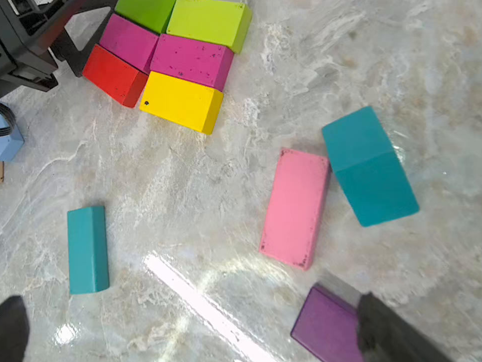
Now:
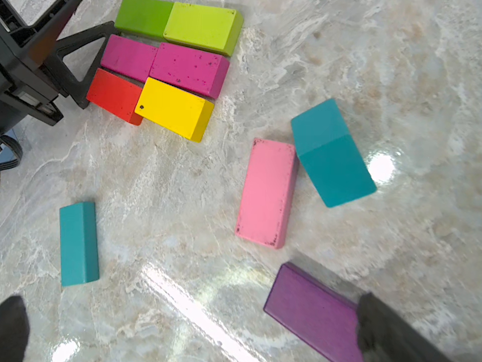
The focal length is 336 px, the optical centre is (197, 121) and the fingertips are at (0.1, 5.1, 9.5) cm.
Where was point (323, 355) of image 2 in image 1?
out of view
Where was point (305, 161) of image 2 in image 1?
[339, 175]
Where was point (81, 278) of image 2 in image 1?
[91, 286]
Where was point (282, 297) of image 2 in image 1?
[311, 323]
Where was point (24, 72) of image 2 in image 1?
[29, 57]
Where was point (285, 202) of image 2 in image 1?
[316, 220]
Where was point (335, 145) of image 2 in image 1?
[375, 161]
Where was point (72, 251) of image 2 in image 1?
[80, 256]
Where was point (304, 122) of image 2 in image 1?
[337, 131]
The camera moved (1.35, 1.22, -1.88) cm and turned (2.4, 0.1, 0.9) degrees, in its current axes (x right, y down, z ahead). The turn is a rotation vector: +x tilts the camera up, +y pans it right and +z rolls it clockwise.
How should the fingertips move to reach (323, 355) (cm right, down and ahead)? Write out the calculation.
In image 1: out of view, so can't triangulate
Depth ≈ 17.9 cm
Right of the camera ≈ 6.8 cm
Down from the camera ≈ 11.6 cm
Offset = (right, down, depth) − fingertips = (6.8, 11.6, 17.9) − (0.1, 5.1, 9.5) = (6.7, 6.5, 8.4) cm
Would closing now pinch that exact spot? no
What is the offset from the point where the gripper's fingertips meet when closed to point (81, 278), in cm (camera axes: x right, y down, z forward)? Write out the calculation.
In image 1: (91, 286)
Lens distortion: small
Without the rotation = (91, 286) rotated by (-2.4, -0.1, -0.9) degrees = (91, 306)
Shift in y = 306 − 278 = 28 px
Pixels from centre = 306 − 121 = 185 px
Depth = (focal length × move down − pixels from centre × move ahead) / shift = (336 × 1.22 − 185 × (-1.88)) / 28 = (409.92 − (-347.8)) / 28 = 757.72 / 28 = 27.1 cm
Right of the camera ≈ -9.3 cm
Down from the camera ≈ 11.8 cm
Offset = (right, down, depth) − fingertips = (-9.3, 11.8, 27.1) − (0.1, 5.1, 9.5) = (-9.4, 6.7, 17.6) cm
Would closing now pinch that exact spot? no
